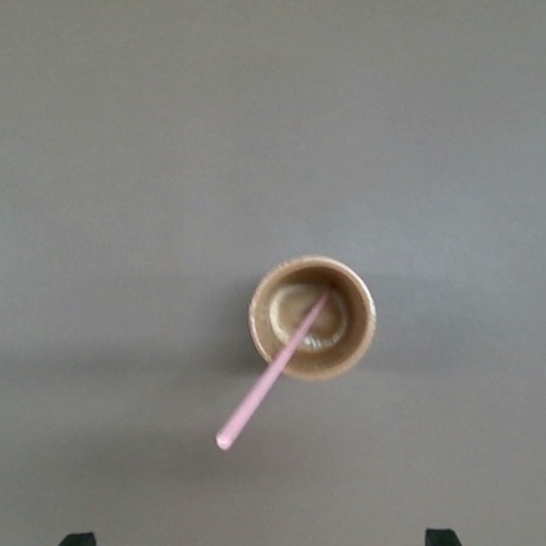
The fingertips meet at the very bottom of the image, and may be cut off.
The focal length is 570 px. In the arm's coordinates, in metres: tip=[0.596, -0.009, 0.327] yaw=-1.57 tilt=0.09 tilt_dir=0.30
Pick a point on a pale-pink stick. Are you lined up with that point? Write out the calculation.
Pale-pink stick: pixel (252, 402)
Going straight down, the gripper lands at: (293, 391)
Gap right in the picture ≈ -0.018 m
Gap up in the picture ≈ 0.016 m
Picture right, in the arm's axes = (cos(yaw), sin(yaw)) = (cos(-1.57), sin(-1.57)) = (0.001, -1.000)
Picture up, in the arm's axes = (-sin(yaw), cos(yaw)) = (1.000, 0.001)
Move = gap right · picture right + gap up · picture up = -0.018 · (0.001, -1.000) + 0.016 · (1.000, 0.001) = (0.016, 0.018) m
New position = tip + move = (0.596, -0.009) + (0.016, 0.018) = (0.612, 0.009) m
Distance to move = √(0.016² + 0.018²) = 0.024 m
Lined up (within 0.02 m)? 0.024 ≥ 0.02, so no
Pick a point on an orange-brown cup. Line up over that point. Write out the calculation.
Orange-brown cup: pixel (336, 340)
Going straight down, the gripper lands at: (293, 391)
Gap right in the picture ≈ 0.034 m
Gap up in the picture ≈ 0.046 m
Picture right, in the arm's axes = (cos(yaw), sin(yaw)) = (cos(-1.57), sin(-1.57)) = (0.001, -1.000)
Picture up, in the arm's axes = (-sin(yaw), cos(yaw)) = (1.000, 0.001)
Move = gap right · picture right + gap up · picture up = 0.034 · (0.001, -1.000) + 0.046 · (1.000, 0.001) = (0.046, -0.034) m
New position = tip + move = (0.596, -0.009) + (0.046, -0.034) = (0.642, -0.043) m
Distance to move = √(0.046² + (-0.034)²) = 0.057 m
Lined up before moving (within 0.02 m)? 0.057 ≥ 0.02, so no
